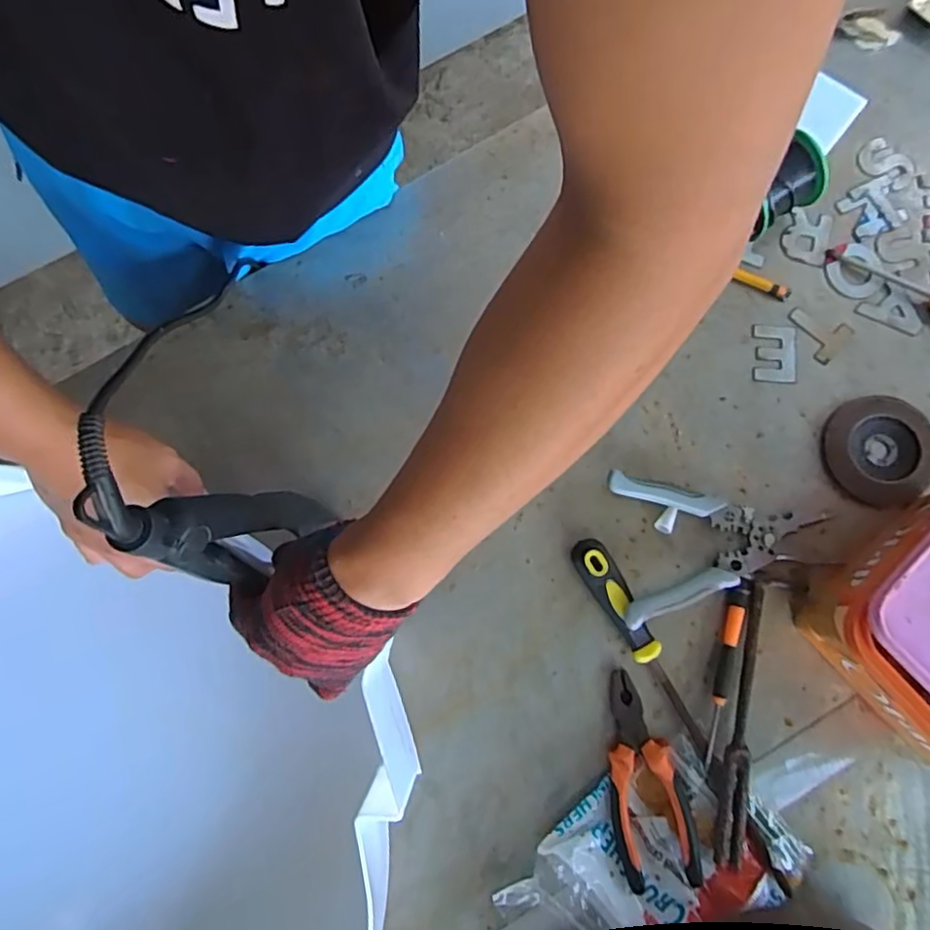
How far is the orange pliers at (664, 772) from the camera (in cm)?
49.3
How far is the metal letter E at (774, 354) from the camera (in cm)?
56.7
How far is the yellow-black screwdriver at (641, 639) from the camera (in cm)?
51.5
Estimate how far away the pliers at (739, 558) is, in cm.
52.6
